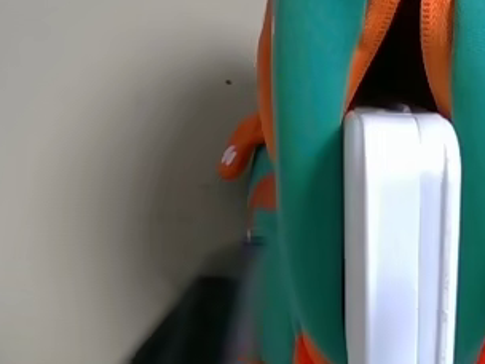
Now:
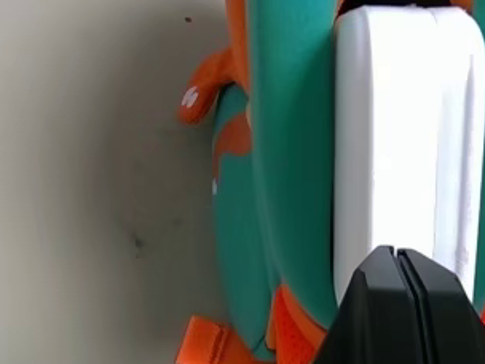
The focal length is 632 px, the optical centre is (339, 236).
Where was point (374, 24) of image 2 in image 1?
[368, 132]
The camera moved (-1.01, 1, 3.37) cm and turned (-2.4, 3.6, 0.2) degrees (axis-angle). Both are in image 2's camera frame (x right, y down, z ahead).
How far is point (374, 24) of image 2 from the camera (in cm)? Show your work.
Match in image 1: (368, 132)
Lens distortion: small
Without the rotation = (368, 132) rotated by (2.4, -3.6, -0.2) degrees = (328, 105)
Shift in y = 105 - 24 = 81 px
Pixels from centre = 105 - 236 = -131 px
Depth = (focal length * move down - pixels from centre * move ahead) / shift = (632 * 1 - (-131) * 3.37) / 81 = (632 - (-441.47)) / 81 = 1073.47 / 81 = 13.3 cm
